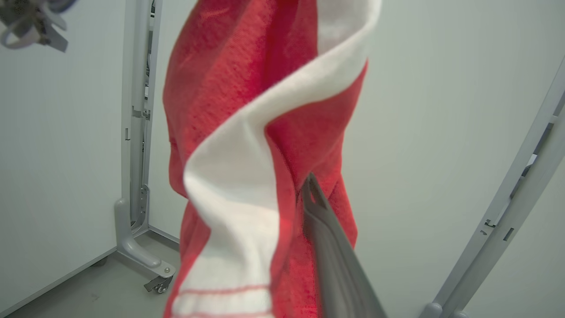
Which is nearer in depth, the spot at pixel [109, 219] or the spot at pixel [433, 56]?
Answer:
spot at pixel [433, 56]
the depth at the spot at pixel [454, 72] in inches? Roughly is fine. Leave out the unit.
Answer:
17
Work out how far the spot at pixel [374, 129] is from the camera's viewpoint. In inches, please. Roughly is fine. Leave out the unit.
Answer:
20
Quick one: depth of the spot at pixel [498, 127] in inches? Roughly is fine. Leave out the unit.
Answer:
18
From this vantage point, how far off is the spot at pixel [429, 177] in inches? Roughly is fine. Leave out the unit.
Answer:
20
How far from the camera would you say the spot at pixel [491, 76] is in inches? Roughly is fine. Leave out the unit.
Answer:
17
